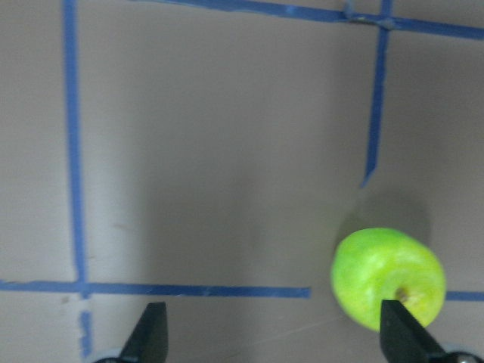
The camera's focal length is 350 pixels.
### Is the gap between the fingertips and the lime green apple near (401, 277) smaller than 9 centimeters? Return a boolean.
False

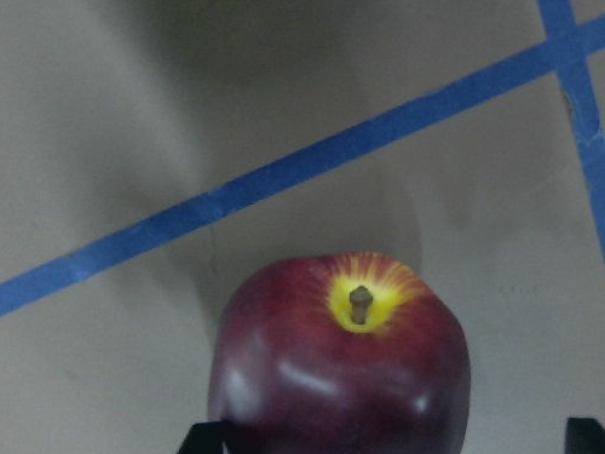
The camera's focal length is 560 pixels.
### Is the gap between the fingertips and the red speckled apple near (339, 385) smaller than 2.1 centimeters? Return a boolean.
False

